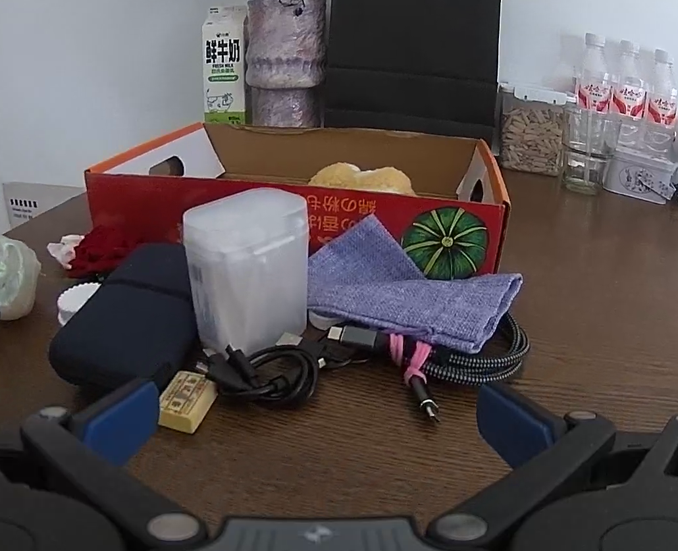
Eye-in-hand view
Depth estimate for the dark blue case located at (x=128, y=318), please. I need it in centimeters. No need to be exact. 25 centimeters
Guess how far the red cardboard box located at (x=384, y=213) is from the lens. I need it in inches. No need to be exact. 13 inches
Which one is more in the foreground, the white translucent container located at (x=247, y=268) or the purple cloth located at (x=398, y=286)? the white translucent container
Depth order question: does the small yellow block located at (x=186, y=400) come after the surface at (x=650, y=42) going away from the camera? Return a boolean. false
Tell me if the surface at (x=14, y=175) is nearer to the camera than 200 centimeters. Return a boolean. true
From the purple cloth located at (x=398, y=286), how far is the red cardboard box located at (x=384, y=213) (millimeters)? 57 millimeters
